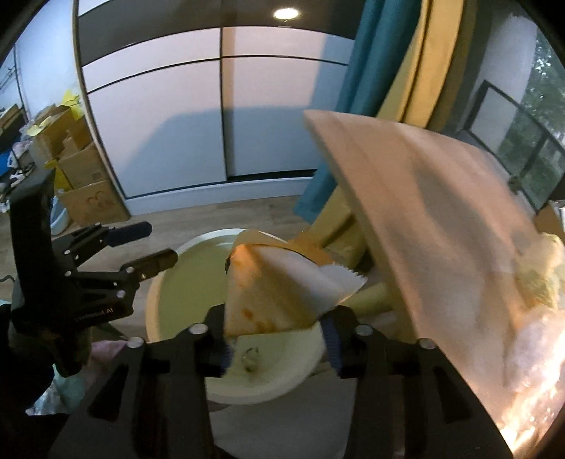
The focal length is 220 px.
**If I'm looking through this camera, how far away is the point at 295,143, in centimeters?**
95.6 centimeters.

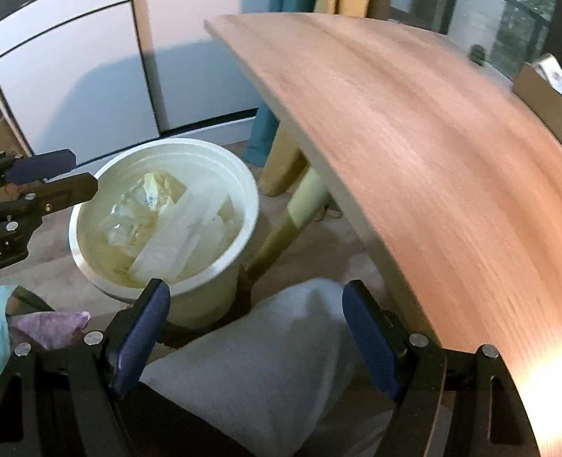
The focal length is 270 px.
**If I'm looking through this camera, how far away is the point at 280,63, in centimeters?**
19.8 centimeters.

